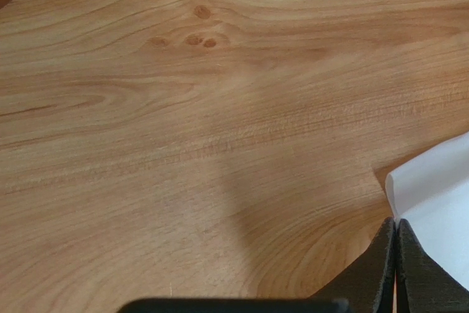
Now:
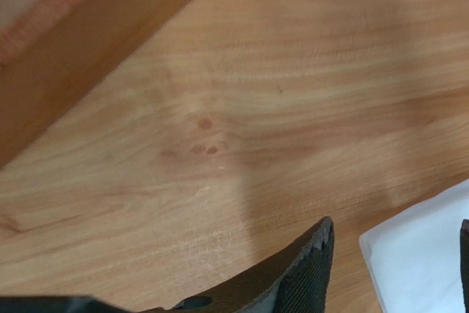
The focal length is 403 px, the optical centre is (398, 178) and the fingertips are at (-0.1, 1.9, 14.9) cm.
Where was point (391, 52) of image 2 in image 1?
out of view
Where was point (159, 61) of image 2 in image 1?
out of view
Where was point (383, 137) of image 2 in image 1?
[402, 47]
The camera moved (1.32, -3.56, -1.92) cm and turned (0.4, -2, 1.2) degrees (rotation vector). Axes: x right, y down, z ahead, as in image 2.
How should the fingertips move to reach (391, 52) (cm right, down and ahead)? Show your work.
In image 1: out of view, so can't triangulate
Estimated depth ~ 19.0 cm
Right of the camera = (x - centre x) * depth / focal length = (391 - 398) * 19.0 / 403 = -0.3 cm
Down from the camera = (y - centre y) * depth / focal length = (52 - 178) * 19.0 / 403 = -5.9 cm
Offset = (right, down, depth) - fingertips = (-0.3, -5.9, 19.0) - (-0.1, 1.9, 14.9) = (-0.2, -7.8, 4.1) cm
Between the fingers? no
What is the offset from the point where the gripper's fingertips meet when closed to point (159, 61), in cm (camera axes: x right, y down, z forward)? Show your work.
In image 1: out of view, so can't triangulate
Estimated depth ~ 16.3 cm
Right of the camera = (x - centre x) * depth / focal length = (159 - 398) * 16.3 / 403 = -9.7 cm
Down from the camera = (y - centre y) * depth / focal length = (61 - 178) * 16.3 / 403 = -4.7 cm
Offset = (right, down, depth) - fingertips = (-9.7, -4.7, 16.3) - (-0.1, 1.9, 14.9) = (-9.6, -6.6, 1.4) cm
Between the fingers? no
